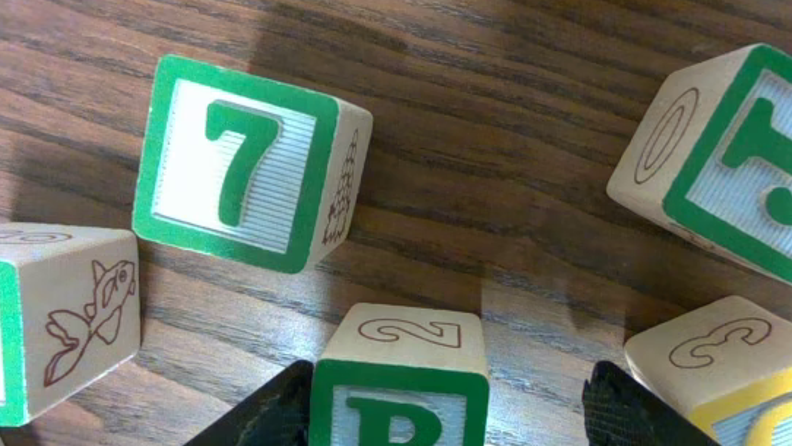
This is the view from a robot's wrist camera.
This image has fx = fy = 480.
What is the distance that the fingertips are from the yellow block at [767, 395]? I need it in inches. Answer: Approx. 2.3 inches.
